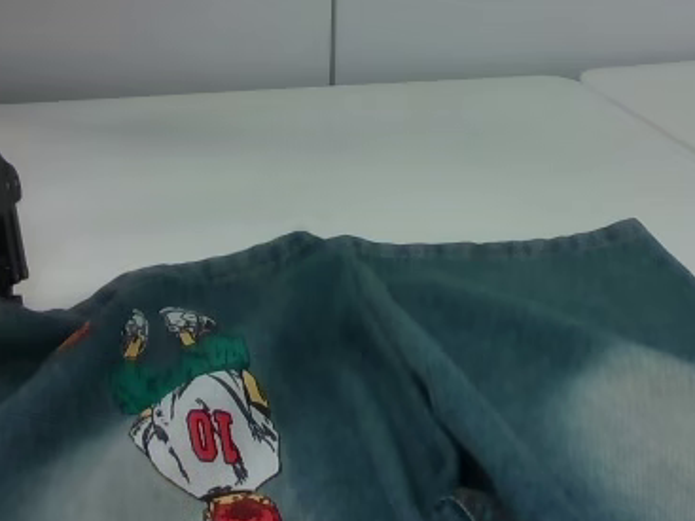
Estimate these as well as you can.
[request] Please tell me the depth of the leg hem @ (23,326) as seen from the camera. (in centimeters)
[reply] 51.7 centimeters
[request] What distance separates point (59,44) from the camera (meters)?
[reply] 0.830 meters
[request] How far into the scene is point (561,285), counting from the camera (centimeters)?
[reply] 58.1 centimeters
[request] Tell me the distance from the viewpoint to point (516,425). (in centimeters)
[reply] 46.7 centimeters
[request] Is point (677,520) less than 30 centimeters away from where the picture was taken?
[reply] no
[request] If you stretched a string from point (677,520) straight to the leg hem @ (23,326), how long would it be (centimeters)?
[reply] 28.7 centimeters
